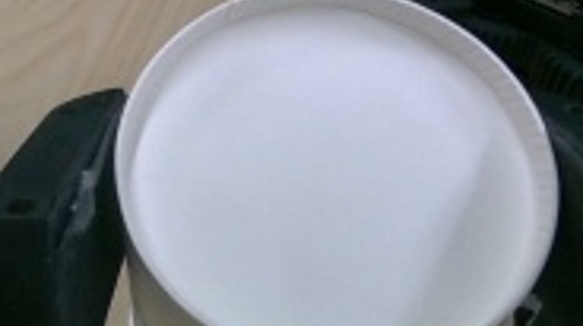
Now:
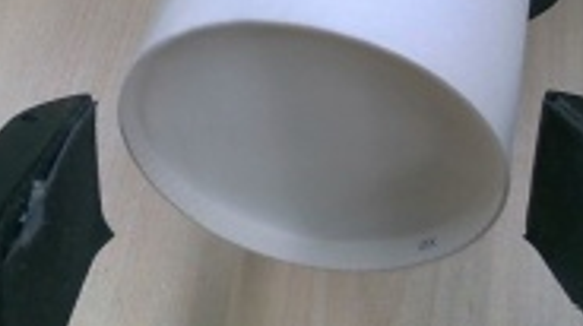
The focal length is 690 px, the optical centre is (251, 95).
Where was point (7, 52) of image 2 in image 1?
out of view
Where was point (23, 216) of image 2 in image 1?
on the gripper
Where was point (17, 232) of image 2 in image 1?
on the gripper
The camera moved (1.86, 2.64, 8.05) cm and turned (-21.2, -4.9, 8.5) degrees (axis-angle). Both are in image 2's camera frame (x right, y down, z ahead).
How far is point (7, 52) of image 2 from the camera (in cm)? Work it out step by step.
Same point in image 1: out of view, so can't triangulate
Estimated depth ≈ 18.0 cm
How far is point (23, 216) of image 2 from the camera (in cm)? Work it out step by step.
Same point in image 1: it moves with the camera, so can't triangulate
Estimated depth ≈ 7.3 cm
